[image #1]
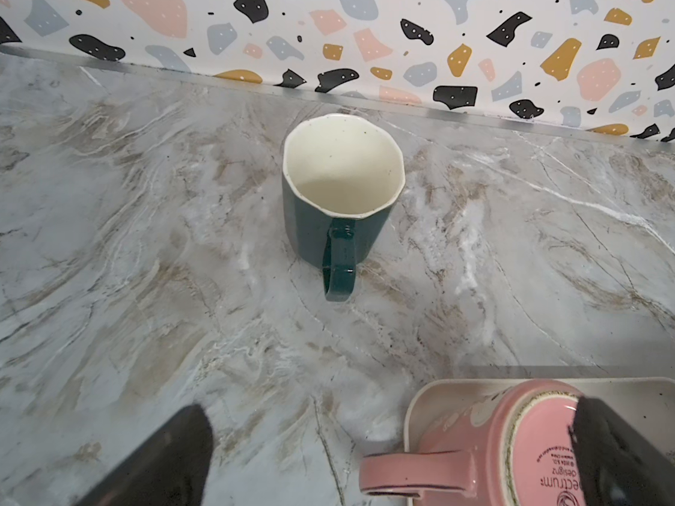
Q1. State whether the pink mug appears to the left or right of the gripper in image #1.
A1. right

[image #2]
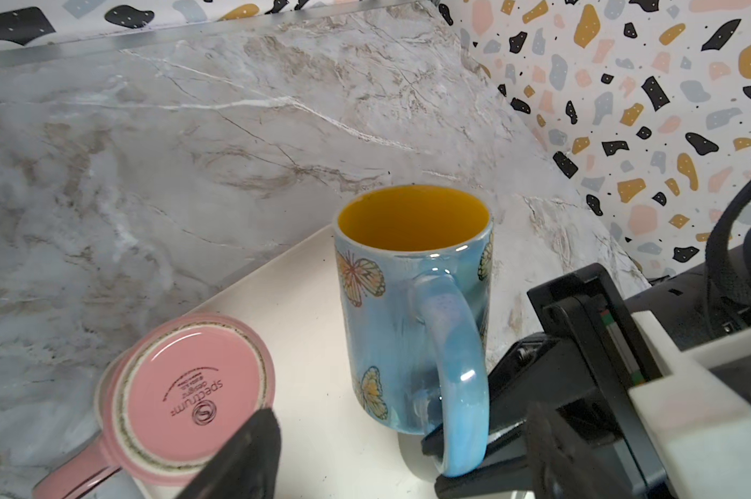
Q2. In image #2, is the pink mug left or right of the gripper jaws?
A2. left

